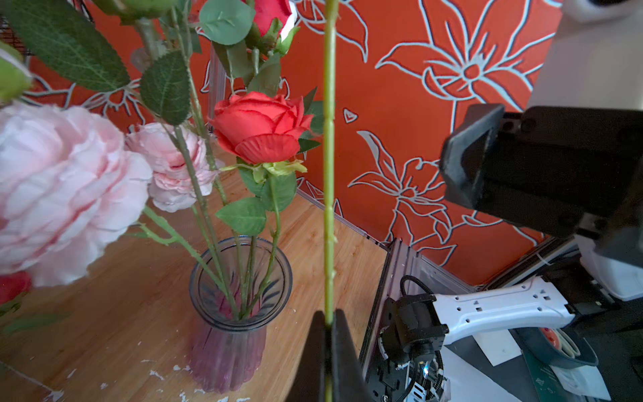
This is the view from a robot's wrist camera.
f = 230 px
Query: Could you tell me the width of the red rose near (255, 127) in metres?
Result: 0.067 meters
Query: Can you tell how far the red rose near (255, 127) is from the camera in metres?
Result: 0.167 meters
